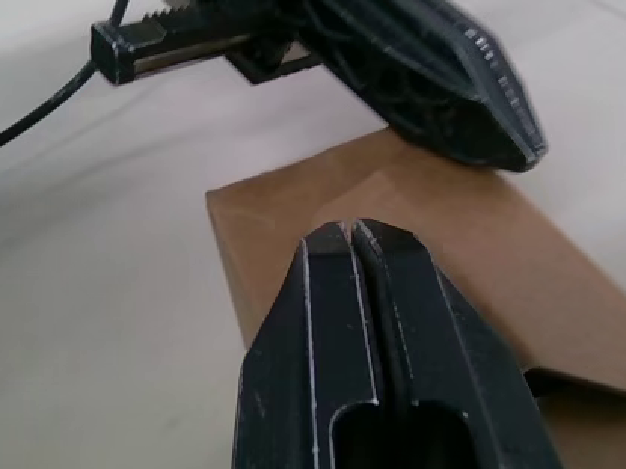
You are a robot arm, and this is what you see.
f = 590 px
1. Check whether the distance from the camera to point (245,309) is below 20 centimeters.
Yes
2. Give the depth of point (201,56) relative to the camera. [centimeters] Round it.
Roughly 15 centimeters
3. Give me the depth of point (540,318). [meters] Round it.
Roughly 0.10 meters
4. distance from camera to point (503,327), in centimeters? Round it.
Roughly 10 centimeters
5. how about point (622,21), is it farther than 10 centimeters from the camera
Yes
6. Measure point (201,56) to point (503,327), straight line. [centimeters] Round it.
Roughly 10 centimeters
